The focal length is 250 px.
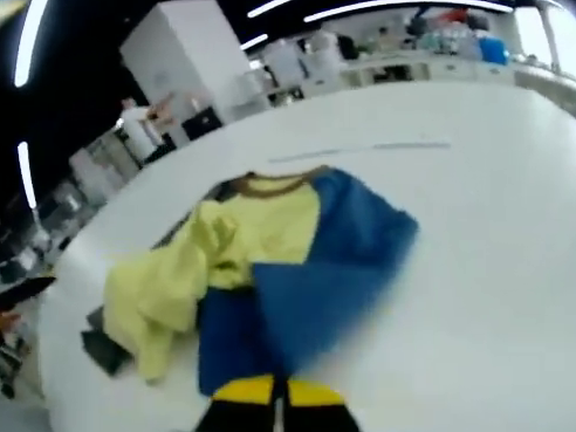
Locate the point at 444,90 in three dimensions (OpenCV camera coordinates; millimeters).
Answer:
(432, -374, 522)

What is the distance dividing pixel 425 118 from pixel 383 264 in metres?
0.359

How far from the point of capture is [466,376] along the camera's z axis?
0.085 m

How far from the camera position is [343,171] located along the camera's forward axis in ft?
0.948

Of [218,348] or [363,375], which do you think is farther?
[218,348]

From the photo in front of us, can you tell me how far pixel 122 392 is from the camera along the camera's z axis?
14.8 cm

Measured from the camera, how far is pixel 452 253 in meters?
0.152

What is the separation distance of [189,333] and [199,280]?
0.054 m

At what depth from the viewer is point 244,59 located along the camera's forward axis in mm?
2815

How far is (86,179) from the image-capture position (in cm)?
429.6

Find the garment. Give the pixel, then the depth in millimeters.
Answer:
[288, 252], 197 millimeters

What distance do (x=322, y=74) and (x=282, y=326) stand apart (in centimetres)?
238.1

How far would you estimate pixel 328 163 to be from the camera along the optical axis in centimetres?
34.4

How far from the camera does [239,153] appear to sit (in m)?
0.583

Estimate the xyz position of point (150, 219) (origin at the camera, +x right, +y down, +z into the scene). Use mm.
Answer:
(-310, -3, 496)

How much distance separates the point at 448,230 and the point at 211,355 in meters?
0.203

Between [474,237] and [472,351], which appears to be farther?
[474,237]
